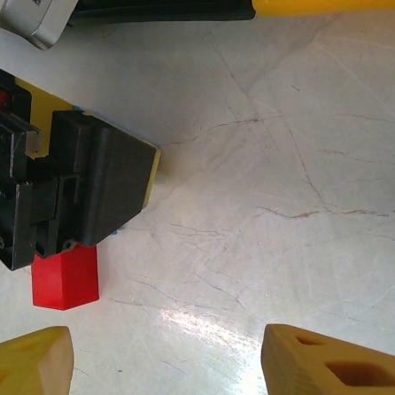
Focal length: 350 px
forward TCP travel left to the red lego near column 65, row 279: 4.4 inches
side offset from the jaws to the red lego near column 65, row 279: left by 2.4 inches
